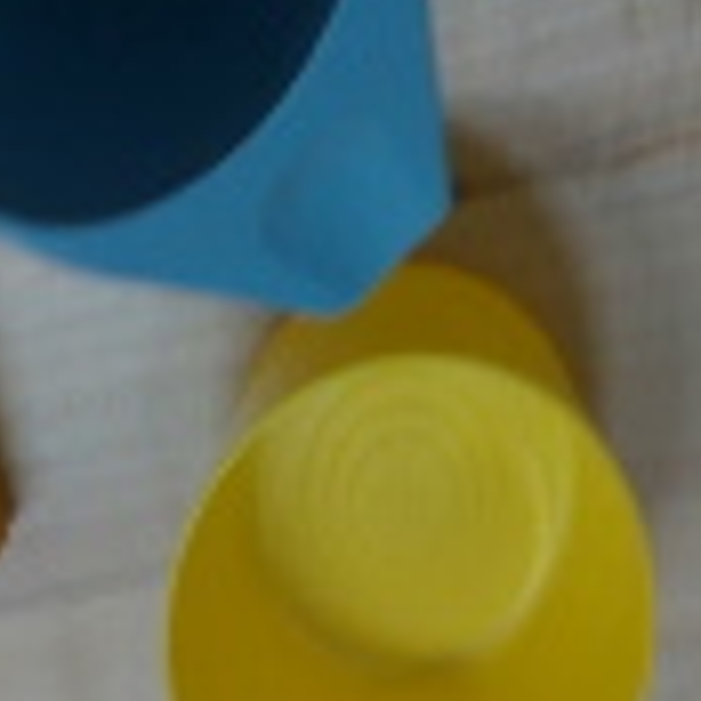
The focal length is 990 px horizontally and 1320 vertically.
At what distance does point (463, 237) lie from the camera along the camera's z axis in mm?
228

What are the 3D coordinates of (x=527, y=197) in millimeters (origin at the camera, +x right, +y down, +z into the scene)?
(40, -26, 224)

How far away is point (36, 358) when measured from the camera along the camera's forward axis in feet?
0.80

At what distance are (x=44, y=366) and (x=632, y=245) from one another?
141 millimetres

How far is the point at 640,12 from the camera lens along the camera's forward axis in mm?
208

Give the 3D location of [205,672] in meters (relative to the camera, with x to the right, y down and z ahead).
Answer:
(-0.035, 0.058, 0.239)

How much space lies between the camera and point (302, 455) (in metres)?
0.25

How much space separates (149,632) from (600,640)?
120 mm

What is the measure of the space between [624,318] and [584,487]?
33 millimetres

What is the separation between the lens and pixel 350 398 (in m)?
0.24

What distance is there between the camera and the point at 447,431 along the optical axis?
9.79 inches

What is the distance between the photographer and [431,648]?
271 mm

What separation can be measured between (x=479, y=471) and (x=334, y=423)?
39 mm

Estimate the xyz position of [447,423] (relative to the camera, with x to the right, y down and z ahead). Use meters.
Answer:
(0.024, 0.014, 0.247)

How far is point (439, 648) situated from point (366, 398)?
0.203ft

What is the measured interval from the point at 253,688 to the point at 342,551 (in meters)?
0.04

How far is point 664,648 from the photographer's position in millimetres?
276

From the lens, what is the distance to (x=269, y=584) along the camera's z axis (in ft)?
0.87
